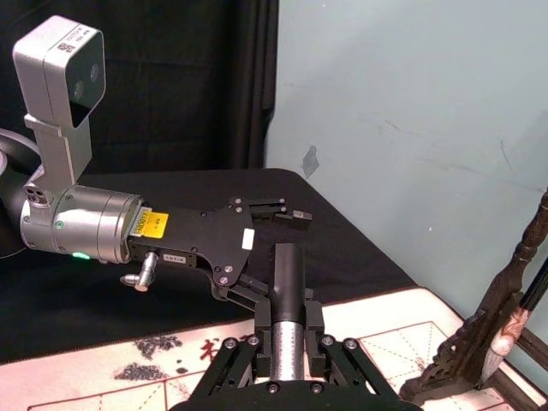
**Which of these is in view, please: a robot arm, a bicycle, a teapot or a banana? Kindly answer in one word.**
Arm

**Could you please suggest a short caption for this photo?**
A robot arm and a gripper meet over a cloth-covered table.

**what's the real distance the point at 52,122 to the point at 288,272
[millimeters] Digits only.**
148

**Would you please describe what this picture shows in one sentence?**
A silver and black robot arm with a camera mounted on it reaches in from the left, near a black and silver cylindrical object at the gripper in the foreground, with black cloth behind, a pale wall and a dark carved stand holding a brush on the right.

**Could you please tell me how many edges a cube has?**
A cube has twelve edges.

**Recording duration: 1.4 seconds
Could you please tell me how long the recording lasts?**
The recording lasts 1.4 seconds.

